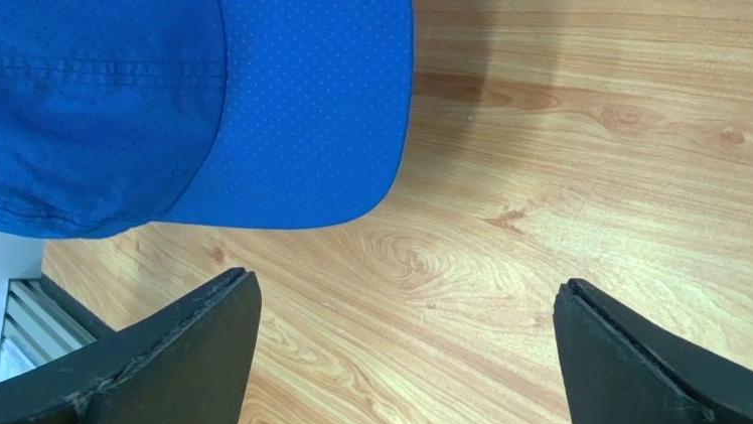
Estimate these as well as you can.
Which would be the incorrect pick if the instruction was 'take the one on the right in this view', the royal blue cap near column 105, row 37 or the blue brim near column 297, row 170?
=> the royal blue cap
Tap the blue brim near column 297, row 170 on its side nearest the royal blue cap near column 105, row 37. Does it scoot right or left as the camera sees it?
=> right
